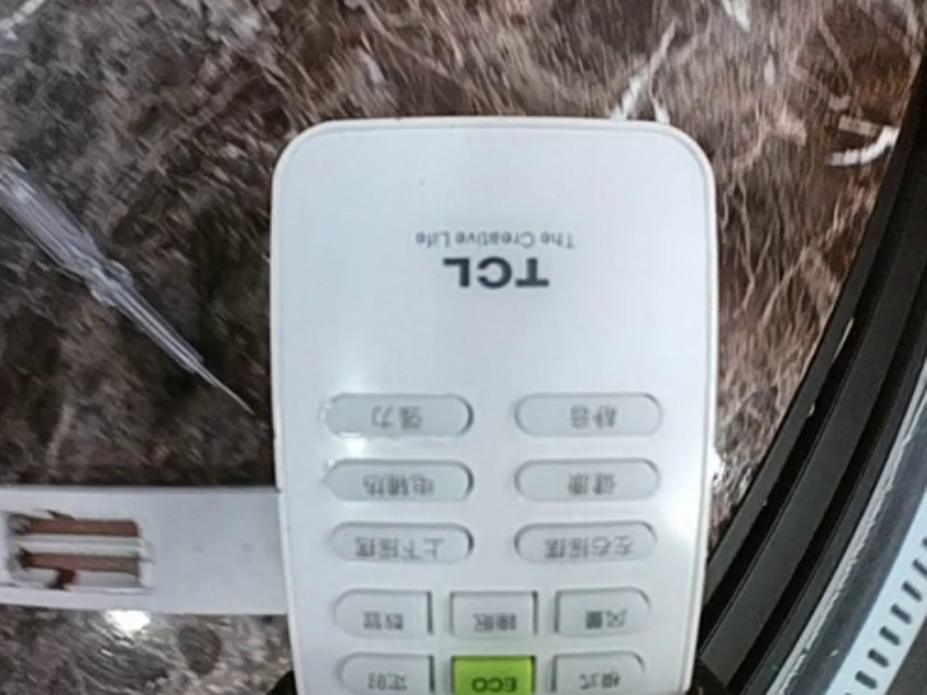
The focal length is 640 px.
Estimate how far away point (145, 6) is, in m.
0.192
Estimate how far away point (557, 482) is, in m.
0.076
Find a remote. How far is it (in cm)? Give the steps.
Location: (491, 308)
Edges: (276, 461), (708, 461)
Size in pixels = 708 - 276 = 432 px
Actual size ~ 5.4 cm
Distance = focal length * actual size / size in pixels = 640 * 5.4 / 432 = 8.0 cm
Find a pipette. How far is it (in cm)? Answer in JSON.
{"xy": [42, 216], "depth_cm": 17.2}
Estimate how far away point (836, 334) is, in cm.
23.1
